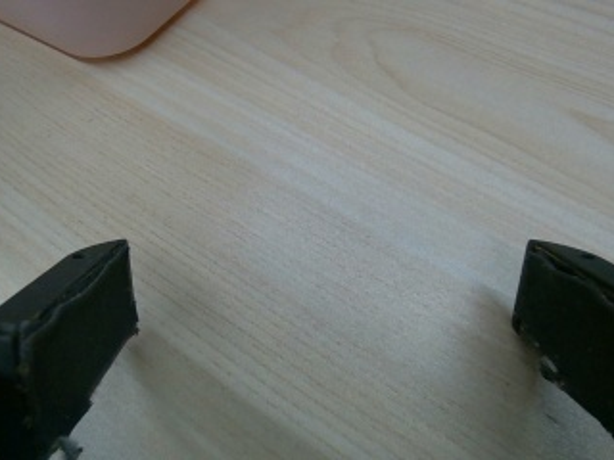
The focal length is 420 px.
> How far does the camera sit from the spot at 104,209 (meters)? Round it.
About 0.12 meters from the camera.
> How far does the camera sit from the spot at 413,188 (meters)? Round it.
About 0.12 meters from the camera.
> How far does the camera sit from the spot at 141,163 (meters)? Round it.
About 0.12 meters from the camera.
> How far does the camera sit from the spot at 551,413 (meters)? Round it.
About 0.09 meters from the camera.
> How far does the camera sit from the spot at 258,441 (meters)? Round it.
About 0.09 meters from the camera.
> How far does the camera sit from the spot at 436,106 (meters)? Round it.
About 0.13 meters from the camera.
